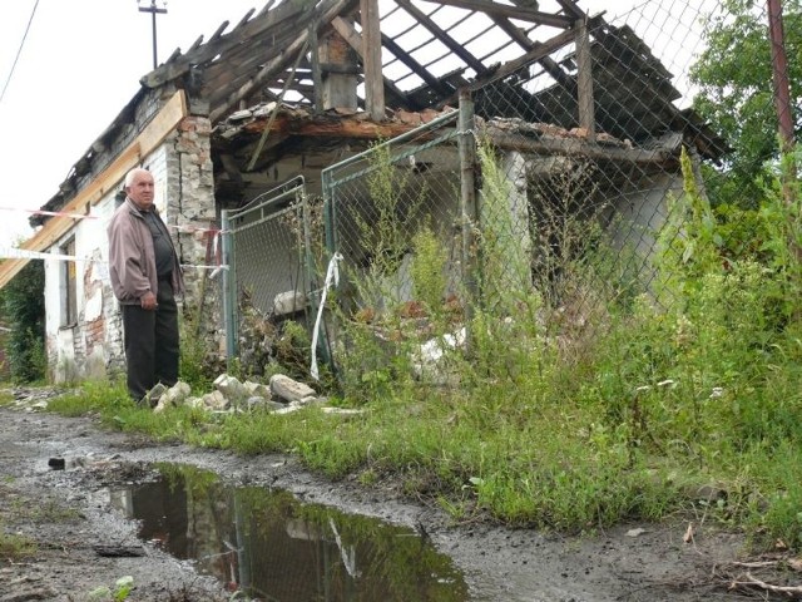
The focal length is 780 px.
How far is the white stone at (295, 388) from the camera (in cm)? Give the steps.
Edge pixels: (270, 377), (315, 396)
Physical size: about 34.9 cm
Size in pixels = sqrt((315 - 270)^2 + (396 - 377)^2) = 49 px
Distance from the camera = focal length * physical size / size in pixels = 780 * 34.9 / 49 = 555.6 cm
